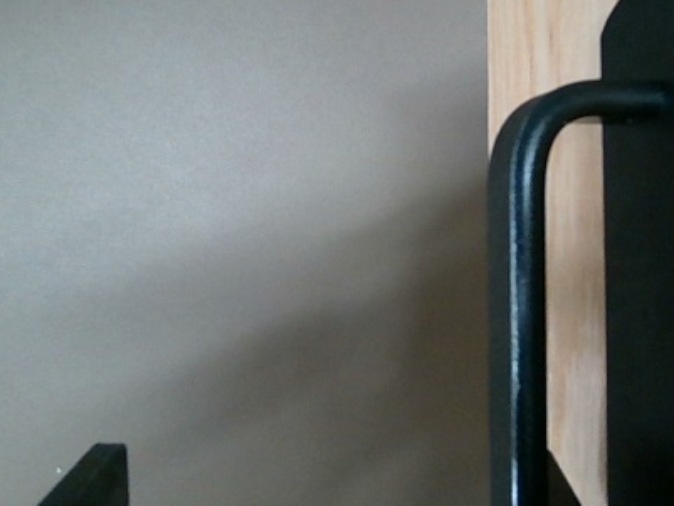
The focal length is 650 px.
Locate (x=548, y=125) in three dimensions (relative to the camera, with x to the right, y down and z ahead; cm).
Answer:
(3.9, -2.3, 11.6)

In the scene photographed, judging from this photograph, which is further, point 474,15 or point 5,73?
point 474,15

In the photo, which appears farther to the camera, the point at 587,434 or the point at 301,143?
the point at 301,143

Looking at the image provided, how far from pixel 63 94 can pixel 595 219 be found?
0.284 meters

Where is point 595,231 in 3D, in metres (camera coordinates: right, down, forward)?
(0.060, -0.005, 0.149)

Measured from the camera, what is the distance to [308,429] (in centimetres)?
37.0

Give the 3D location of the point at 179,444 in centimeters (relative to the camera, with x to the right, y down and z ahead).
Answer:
(-8.4, 10.2, 35.7)

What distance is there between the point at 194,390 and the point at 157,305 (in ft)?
0.165

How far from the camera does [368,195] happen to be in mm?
367

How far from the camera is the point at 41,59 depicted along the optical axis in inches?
13.09

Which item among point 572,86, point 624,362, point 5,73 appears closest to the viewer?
point 572,86

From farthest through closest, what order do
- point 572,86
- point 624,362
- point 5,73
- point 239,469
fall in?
point 239,469
point 5,73
point 624,362
point 572,86

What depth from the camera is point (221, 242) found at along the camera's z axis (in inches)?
13.96

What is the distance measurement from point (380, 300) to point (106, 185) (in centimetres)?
16.0

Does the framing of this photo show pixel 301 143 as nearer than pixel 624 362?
No

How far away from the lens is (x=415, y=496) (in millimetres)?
383

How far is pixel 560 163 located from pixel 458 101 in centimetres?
21.7

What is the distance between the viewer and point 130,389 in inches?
13.84

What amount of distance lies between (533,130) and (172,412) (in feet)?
0.953

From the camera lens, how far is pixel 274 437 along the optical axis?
0.366 metres

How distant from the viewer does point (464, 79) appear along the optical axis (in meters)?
0.372

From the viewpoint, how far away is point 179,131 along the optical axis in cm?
34.6

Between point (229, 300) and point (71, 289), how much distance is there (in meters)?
0.081
